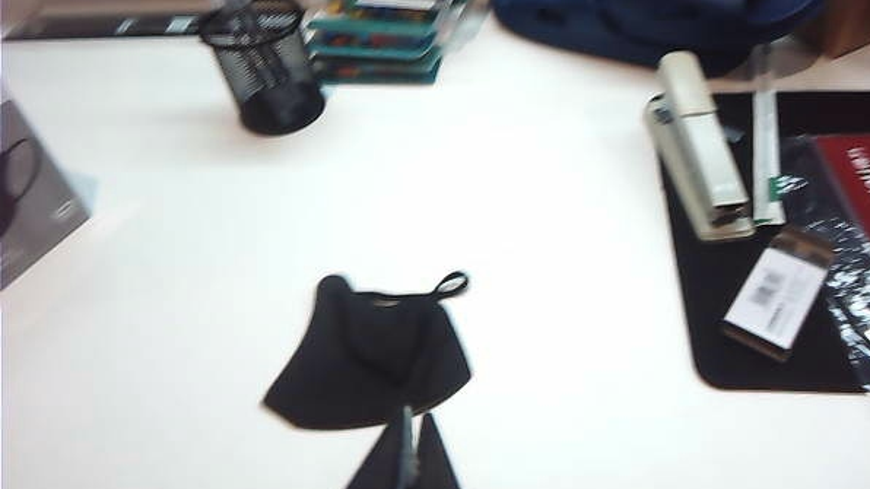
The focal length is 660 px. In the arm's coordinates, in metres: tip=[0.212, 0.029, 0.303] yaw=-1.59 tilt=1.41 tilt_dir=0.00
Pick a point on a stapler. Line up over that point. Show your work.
Stapler: pixel (682, 121)
Spot straight below the gripper: below the image
Gap right in the image ≈ 0.130 m
Gap up in the image ≈ 0.354 m
Image right, in the arm's axes = (cos(yaw), sin(yaw)) = (cos(-1.59), sin(-1.59)) = (-0.019, -1.000)
Image up, in the arm's axes = (-sin(yaw), cos(yaw)) = (1.000, -0.019)
Move = gap right × image right + gap up × image up = 0.130 × (-0.019, -1.000) + 0.354 × (1.000, -0.019) = (0.352, -0.137) m
Goal = tip + move = (0.212, 0.029) + (0.352, -0.137) = (0.564, -0.108) m
Distance to move = √(0.352² + (-0.137)²) = 0.378 m
Lined up before the move (within 0.02 m)? 0.378 ≥ 0.02, so no
